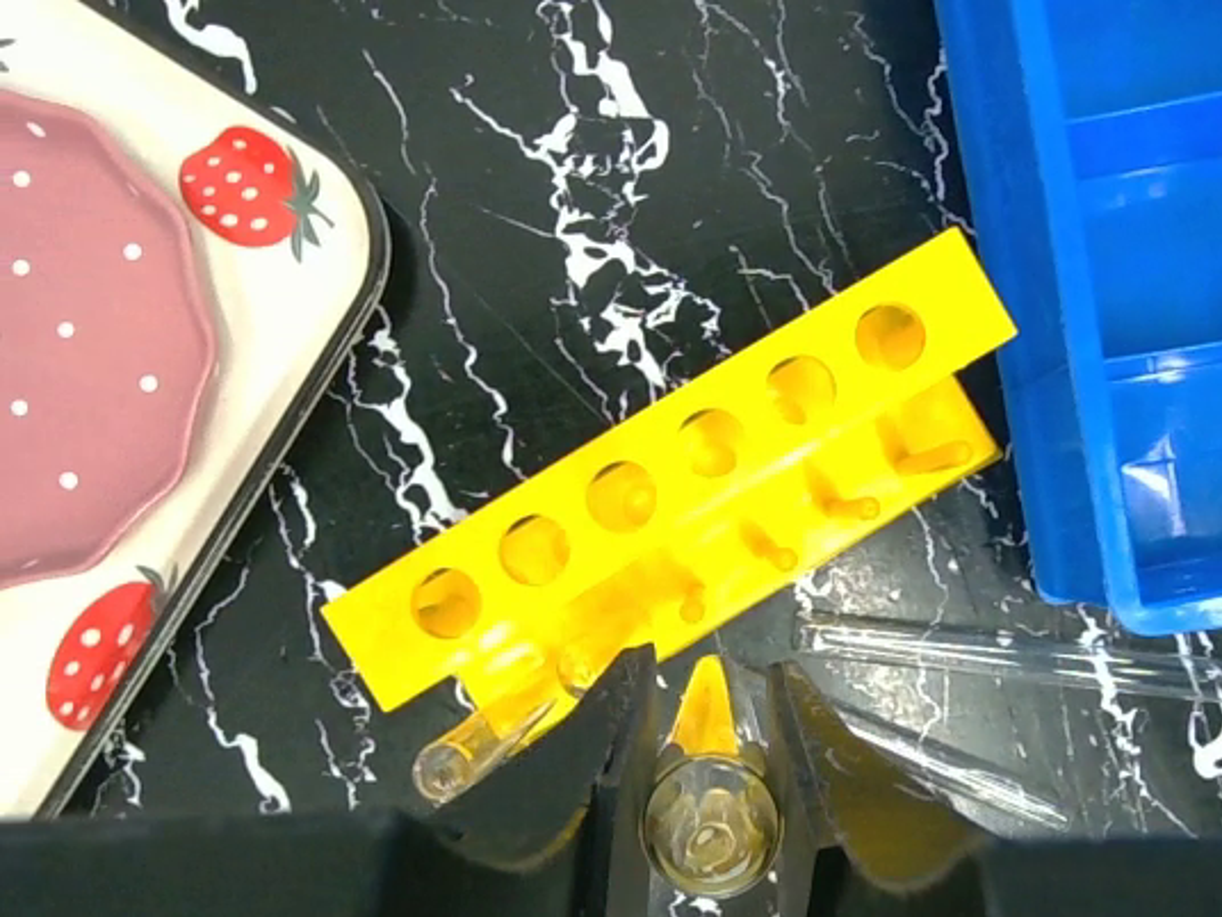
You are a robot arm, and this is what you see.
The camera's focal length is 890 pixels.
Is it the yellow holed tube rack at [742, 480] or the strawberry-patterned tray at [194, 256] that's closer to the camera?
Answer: the yellow holed tube rack
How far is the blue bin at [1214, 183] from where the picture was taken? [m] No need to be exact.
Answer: 0.36 meters
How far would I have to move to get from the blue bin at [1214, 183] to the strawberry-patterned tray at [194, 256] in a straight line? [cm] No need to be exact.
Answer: 40 centimeters
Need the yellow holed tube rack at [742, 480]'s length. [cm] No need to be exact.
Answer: 23 centimeters
